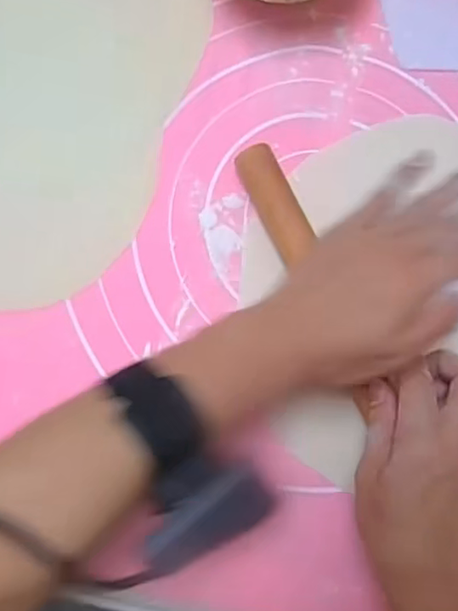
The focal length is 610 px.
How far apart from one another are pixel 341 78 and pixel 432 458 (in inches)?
10.37

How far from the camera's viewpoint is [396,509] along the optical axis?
319 millimetres

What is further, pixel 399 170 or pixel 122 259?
pixel 122 259

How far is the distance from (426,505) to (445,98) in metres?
0.28

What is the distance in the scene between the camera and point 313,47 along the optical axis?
426 millimetres

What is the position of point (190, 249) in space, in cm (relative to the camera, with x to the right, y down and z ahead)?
(-2.6, -3.8, 41.1)

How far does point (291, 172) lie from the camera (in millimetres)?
415

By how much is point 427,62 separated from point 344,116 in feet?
0.24

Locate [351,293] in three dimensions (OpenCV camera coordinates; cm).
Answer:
(6.4, -0.7, 31.7)

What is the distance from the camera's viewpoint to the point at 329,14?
430 millimetres

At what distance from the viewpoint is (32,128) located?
0.41 metres

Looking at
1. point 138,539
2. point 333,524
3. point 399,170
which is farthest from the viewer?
point 333,524

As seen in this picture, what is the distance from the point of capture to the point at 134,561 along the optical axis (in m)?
0.28

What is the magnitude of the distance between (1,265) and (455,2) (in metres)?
0.37

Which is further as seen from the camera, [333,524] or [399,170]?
[333,524]

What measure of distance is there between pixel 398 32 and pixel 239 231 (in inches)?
7.36

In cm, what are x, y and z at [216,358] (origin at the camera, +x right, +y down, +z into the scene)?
(-0.6, 2.6, 30.5)

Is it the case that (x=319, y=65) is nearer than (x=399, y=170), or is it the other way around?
(x=399, y=170)

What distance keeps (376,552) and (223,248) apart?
204mm

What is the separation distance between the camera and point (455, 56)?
16.85 inches

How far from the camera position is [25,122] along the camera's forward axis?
0.41m

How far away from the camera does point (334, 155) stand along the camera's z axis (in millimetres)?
415

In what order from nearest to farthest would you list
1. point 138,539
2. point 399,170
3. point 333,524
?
point 138,539 < point 399,170 < point 333,524
